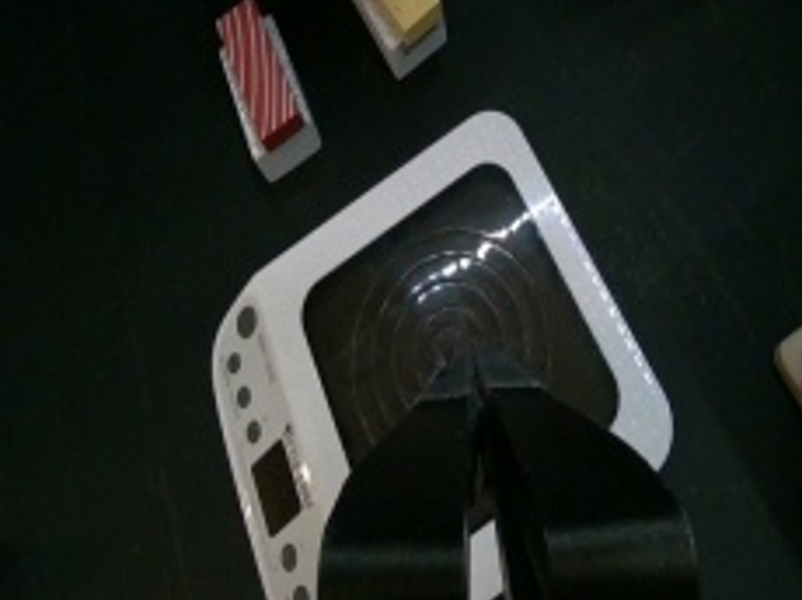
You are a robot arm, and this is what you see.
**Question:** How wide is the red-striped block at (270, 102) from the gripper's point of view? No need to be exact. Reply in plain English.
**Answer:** I'd estimate 0.03m.

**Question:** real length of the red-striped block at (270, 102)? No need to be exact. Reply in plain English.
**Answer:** I'd say 0.08m.

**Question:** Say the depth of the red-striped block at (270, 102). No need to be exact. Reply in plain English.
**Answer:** It's about 0.32m away.

